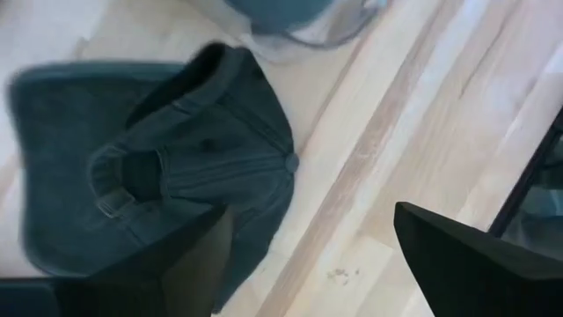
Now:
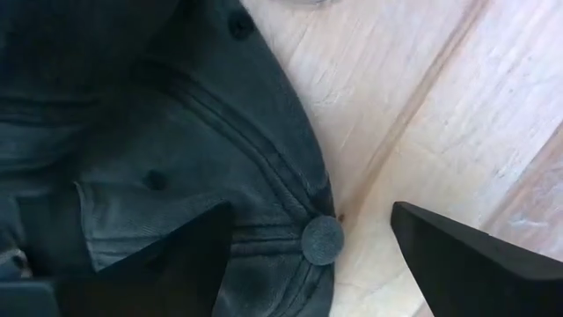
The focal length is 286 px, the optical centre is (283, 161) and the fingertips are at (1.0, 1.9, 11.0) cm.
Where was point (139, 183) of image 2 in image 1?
[197, 145]
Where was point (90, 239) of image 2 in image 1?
[168, 175]
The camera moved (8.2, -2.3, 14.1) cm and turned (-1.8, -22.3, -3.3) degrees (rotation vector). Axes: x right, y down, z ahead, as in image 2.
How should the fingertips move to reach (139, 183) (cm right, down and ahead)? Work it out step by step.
Match in image 1: (197, 145)
Lens distortion: small
With the camera's turn undone = (197, 145) rotated by (1.8, 22.3, 3.3) degrees = (312, 135)
Disparity in x = 312 - 139 = 173 px
Pixels from centre = 312 - 283 = 29 px
Depth = (focal length · move right - pixels from centre · move ahead) / disparity = (286 · 8.2 - 29 · 14.1) / 173 = (2345.2 - 408.9) / 173 = 1936.3 / 173 = 11.2 cm
Right of the camera = (x - centre x) · depth / focal length = (139 - 283) · 11.2 / 286 = -5.6 cm
Down from the camera = (y - centre y) · depth / focal length = (183 - 161) · 11.2 / 286 = 0.9 cm
From the fingertips = (right, down, depth) - fingertips = (-5.6, 0.9, 11.2) - (1.0, 1.9, 11.0) = (-6.6, -1.0, 0.2) cm
Between the fingers? no
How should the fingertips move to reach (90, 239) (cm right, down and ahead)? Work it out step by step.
Match in image 1: (168, 175)
Lens distortion: small
With the camera's turn undone = (168, 175) rotated by (1.8, 22.3, 3.3) degrees = (285, 162)
Disparity in x = 285 - 90 = 195 px
Pixels from centre = 285 - 283 = 2 px
Depth = (focal length · move right - pixels from centre · move ahead) / disparity = (286 · 8.2 - 2 · 14.1) / 195 = (2345.2 - 28.2) / 195 = 2317 / 195 = 11.9 cm
Right of the camera ≈ -8.2 cm
Down from the camera ≈ 3.3 cm
From the fingertips = (right, down, depth) - fingertips = (-8.2, 3.3, 11.9) - (1.0, 1.9, 11.0) = (-9.2, 1.4, 0.9) cm
Between the fingers? no
